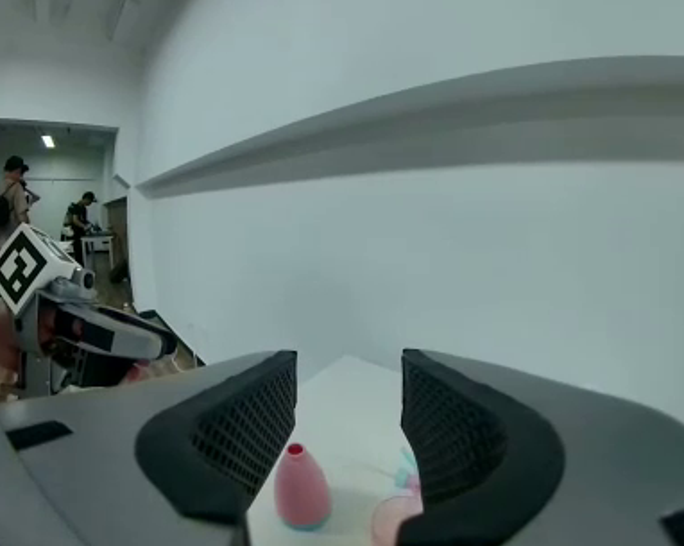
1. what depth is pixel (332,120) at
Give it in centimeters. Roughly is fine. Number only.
71
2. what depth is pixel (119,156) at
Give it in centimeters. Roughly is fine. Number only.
235
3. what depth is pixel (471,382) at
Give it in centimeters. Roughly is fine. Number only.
8
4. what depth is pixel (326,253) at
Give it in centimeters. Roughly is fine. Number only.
94
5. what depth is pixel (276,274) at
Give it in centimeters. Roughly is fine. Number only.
116
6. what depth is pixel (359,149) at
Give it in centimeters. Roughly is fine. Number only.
77
